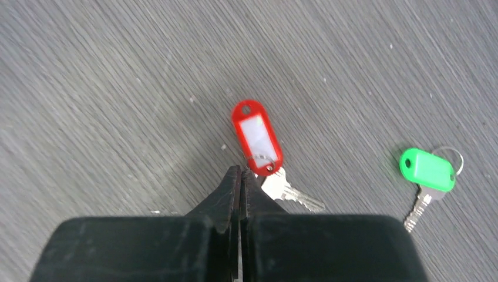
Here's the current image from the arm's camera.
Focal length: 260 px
Q: how far ahead along the gripper direction is the green-headed key
A. 1 cm B. 2 cm
A: A.
Q: Robot, how far forward along the tool axis is the red-and-white tag from your fingertips?
A. 2 cm B. 4 cm C. 7 cm
A: A.
Q: How should I move, left or right, to get my gripper in line with the green-headed key?
A. left B. right
A: B.
